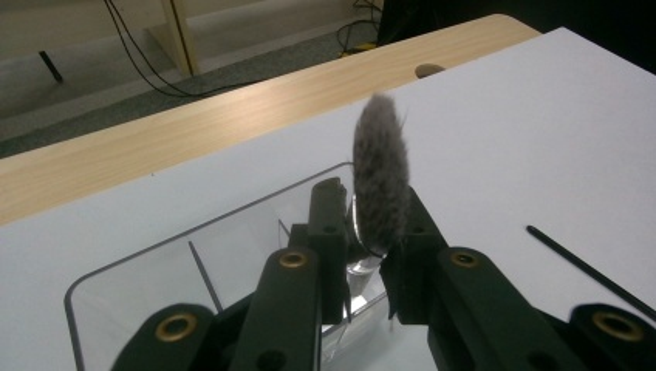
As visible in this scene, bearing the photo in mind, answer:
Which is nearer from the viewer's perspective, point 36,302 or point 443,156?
point 36,302

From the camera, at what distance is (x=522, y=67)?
0.427 meters

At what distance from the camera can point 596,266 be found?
0.258m

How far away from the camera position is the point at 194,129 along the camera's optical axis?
1.124 feet

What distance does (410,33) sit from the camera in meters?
1.394

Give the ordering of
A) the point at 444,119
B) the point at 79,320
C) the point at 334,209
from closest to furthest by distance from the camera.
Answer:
the point at 334,209, the point at 79,320, the point at 444,119

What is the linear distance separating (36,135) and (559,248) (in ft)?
5.092

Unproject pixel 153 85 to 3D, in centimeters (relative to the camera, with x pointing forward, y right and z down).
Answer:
(139.3, -72.8, -41.8)

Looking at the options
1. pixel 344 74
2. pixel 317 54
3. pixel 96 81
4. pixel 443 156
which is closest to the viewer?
pixel 443 156

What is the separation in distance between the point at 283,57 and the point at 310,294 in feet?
5.465

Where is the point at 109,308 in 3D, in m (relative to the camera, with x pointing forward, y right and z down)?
(0.128, -0.084, 0.047)

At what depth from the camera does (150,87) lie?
1.388 metres

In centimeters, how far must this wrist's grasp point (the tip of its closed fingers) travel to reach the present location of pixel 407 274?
4.1

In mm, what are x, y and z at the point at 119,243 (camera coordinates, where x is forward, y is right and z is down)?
(235, -147, 41)

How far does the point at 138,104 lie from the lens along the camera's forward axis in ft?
4.340

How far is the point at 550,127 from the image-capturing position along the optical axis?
0.357m

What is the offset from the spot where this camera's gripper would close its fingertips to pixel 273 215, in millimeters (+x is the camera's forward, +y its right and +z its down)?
(45, -36, 7)

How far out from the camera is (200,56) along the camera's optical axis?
1.524 metres

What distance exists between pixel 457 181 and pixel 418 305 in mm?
242

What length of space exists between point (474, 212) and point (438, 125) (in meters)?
0.105

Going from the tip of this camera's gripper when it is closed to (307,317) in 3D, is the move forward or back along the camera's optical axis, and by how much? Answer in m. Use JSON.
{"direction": "back", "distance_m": 0.059}

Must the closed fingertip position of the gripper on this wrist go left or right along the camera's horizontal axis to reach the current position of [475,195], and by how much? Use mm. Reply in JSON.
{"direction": "right", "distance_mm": 119}

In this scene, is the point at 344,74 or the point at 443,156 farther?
the point at 344,74

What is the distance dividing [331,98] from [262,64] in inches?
50.34

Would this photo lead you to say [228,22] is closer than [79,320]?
No

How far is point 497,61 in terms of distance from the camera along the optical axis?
0.431 metres

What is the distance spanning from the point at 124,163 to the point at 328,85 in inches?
9.22
